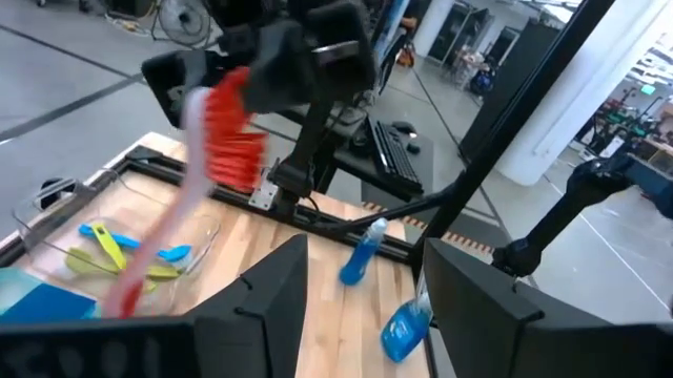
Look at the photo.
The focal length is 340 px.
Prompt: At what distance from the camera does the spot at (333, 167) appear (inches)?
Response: 43.7

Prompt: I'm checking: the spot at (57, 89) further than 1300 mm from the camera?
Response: yep

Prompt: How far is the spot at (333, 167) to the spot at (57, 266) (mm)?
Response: 745

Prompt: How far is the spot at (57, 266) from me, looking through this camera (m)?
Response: 0.535

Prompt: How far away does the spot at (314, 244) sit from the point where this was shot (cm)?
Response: 81.1

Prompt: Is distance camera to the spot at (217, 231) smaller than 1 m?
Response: yep

